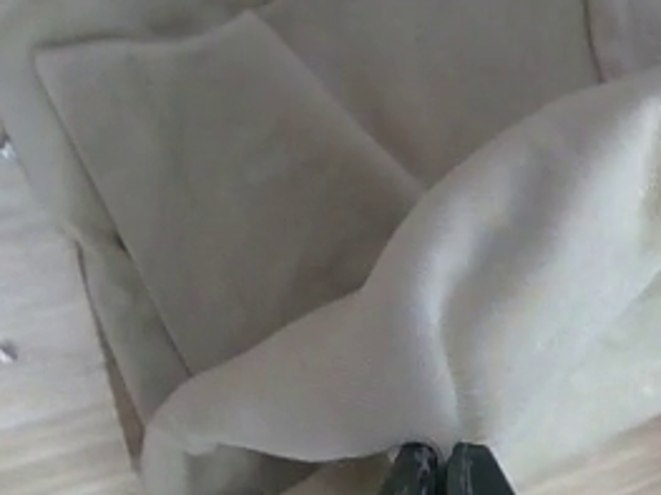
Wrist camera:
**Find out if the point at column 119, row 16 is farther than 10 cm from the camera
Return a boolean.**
true

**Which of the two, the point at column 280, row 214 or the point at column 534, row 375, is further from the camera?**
the point at column 280, row 214

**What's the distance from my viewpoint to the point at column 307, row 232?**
approx. 29.2 cm

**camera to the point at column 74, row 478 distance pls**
approx. 29.2 cm

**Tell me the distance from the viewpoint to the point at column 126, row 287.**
approx. 28.0 cm

